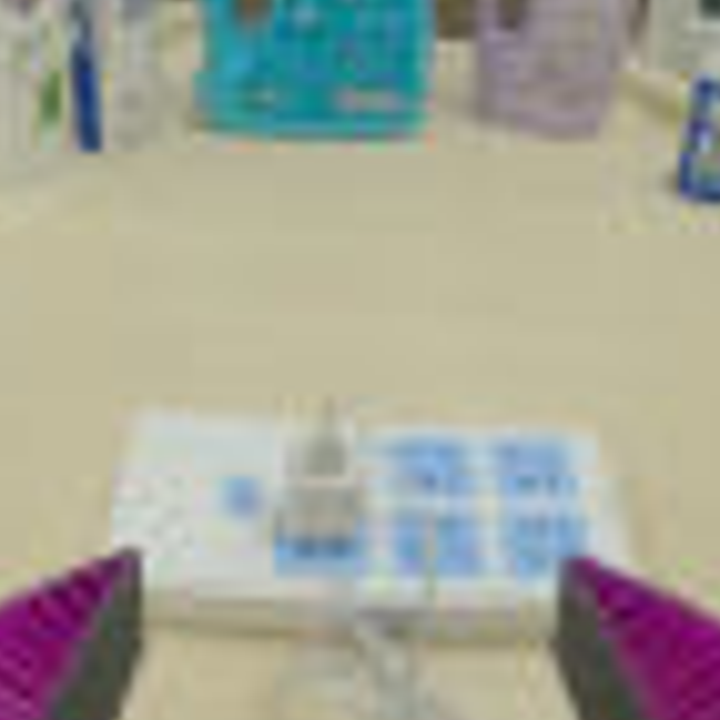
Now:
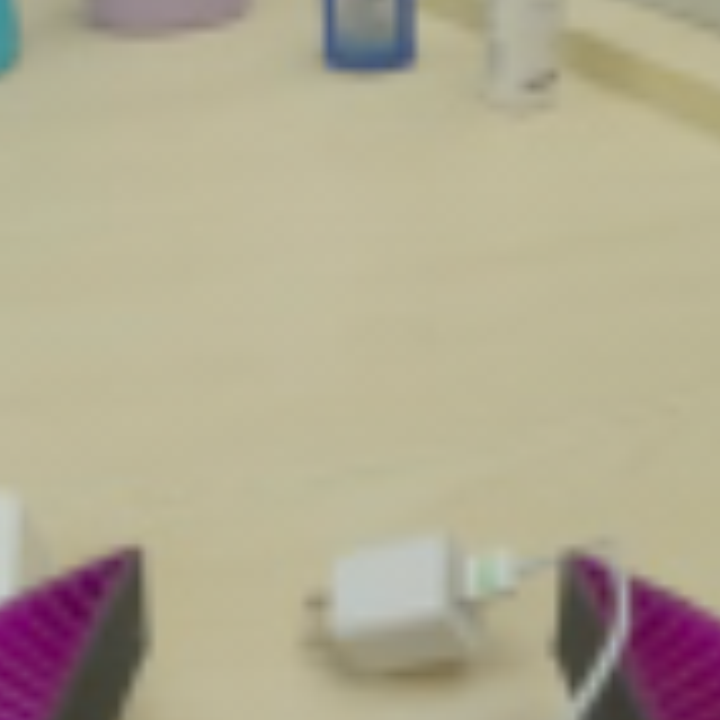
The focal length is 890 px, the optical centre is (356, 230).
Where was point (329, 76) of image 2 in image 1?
[674, 198]
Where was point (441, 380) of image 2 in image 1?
out of view
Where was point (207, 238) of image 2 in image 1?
[627, 297]
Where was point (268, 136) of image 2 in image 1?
[647, 235]
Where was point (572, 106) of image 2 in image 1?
out of view
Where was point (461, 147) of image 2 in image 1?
out of view
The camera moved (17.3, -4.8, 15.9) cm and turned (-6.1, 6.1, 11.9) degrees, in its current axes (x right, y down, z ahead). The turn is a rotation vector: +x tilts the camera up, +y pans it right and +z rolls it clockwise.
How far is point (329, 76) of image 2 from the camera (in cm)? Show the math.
In image 1: (674, 198)
Lens distortion: too large to triangulate
Depth by eye ≈ 50.7 cm
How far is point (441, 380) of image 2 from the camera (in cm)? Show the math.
In image 1: out of view, so can't triangulate
Depth by eye ≈ 30.9 cm
